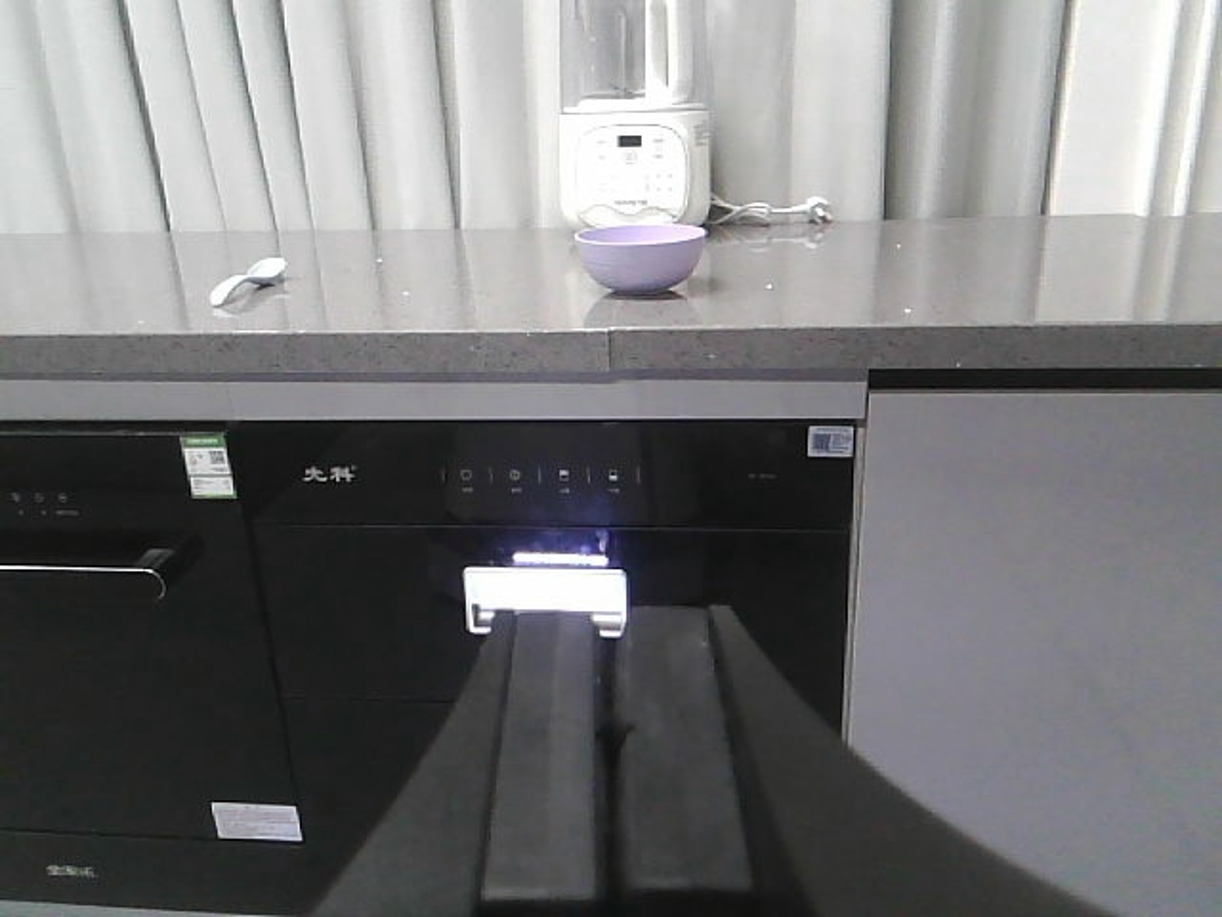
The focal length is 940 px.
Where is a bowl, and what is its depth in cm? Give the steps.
Position in the image: (644, 258)
Edge pixels: (581, 259), (699, 259)
Size in the image = 699 - 581 = 118 px
Physical size ≈ 11.8 cm
Depth = focal length · physical size / size in the image = 940 · 11.8 / 118 = 94.0 cm
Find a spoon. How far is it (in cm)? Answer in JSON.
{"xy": [268, 270], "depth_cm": 108.0}
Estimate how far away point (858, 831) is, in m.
0.071
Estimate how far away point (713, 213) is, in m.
1.434
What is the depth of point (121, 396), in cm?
91.6
